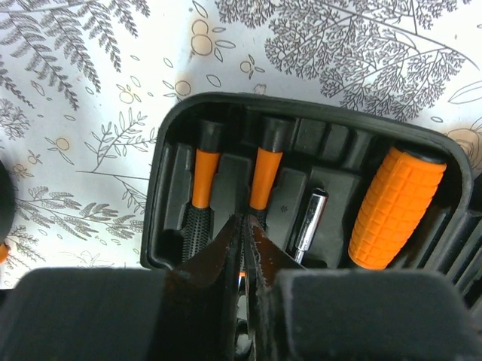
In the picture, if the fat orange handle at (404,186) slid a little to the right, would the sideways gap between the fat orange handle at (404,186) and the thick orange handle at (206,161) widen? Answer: yes
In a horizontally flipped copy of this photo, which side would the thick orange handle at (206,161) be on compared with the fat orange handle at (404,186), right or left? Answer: right
